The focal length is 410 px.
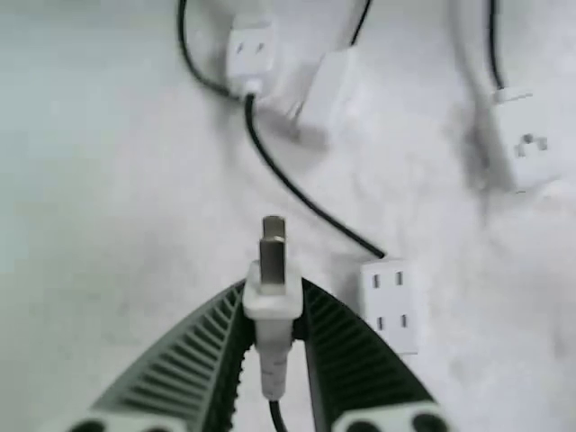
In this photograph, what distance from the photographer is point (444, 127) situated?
0.756 feet

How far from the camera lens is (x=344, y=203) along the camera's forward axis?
0.234 meters

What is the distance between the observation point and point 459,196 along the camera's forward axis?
0.745 feet

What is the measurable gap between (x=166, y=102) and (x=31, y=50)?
9.1 cm

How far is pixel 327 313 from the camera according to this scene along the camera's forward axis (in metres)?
0.113

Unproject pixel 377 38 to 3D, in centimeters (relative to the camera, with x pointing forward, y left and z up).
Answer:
(23.2, -5.5, 9.8)

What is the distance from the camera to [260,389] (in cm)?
22.8

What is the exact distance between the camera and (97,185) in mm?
243

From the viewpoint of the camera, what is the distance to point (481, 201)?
224mm

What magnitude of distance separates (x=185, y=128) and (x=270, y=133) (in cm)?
5.0

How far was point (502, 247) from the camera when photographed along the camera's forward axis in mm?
217

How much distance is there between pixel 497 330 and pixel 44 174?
272 mm

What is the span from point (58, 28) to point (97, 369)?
0.672ft

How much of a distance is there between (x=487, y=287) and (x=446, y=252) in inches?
1.05

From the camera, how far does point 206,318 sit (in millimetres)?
108

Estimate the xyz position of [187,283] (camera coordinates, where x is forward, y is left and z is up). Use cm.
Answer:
(23.4, 5.3, -4.1)

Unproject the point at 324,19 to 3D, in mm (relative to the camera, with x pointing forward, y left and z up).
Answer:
(236, -25, 111)

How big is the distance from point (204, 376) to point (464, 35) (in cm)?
22.3
